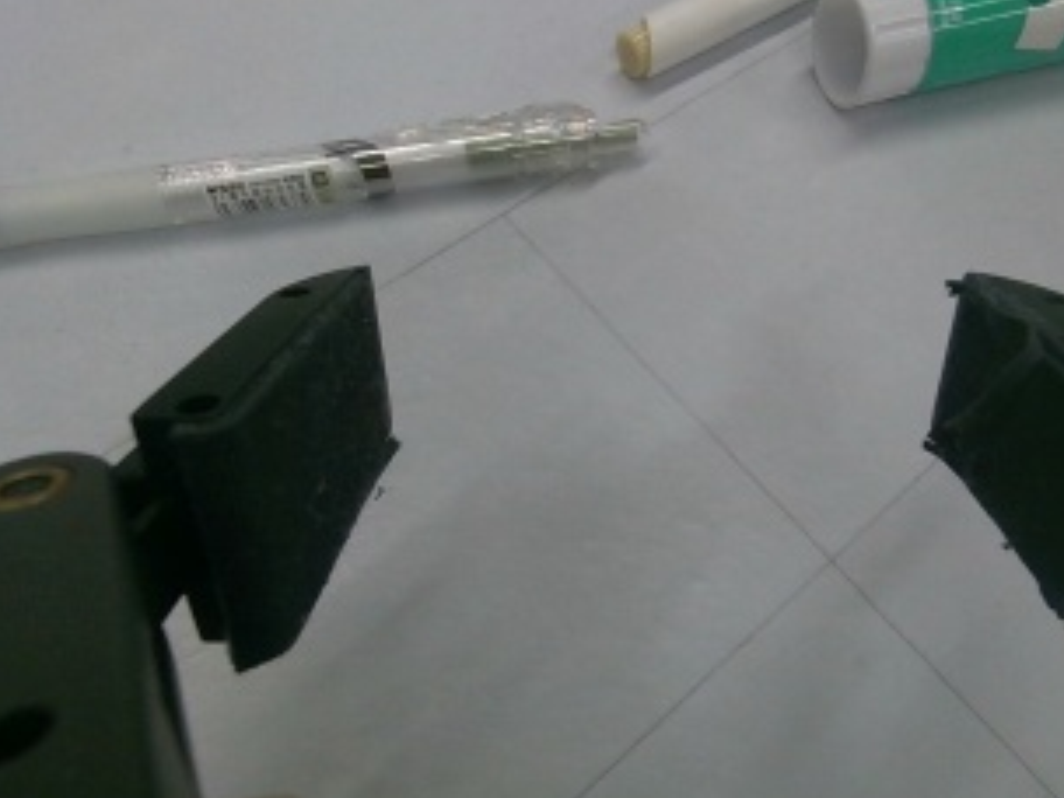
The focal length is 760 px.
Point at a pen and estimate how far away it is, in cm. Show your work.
Position in the image: (544, 138)
Opposite edges: (258, 154), (267, 212)
Apparent span = sqrt((267 - 258)**2 + (212 - 154)**2) = 59 px
True span ~ 1.2 cm
Depth = focal length * true span / apparent span = 760 * 1.2 / 59 = 15.5 cm
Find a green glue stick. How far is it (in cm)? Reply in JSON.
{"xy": [925, 29], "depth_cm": 15.5}
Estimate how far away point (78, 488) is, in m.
0.067
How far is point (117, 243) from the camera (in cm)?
14.9
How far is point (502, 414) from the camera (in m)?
0.136
